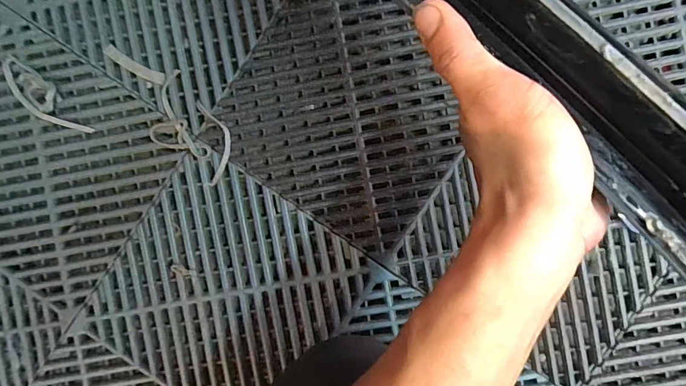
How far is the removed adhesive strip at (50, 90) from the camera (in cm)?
36.6
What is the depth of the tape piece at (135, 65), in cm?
36.6
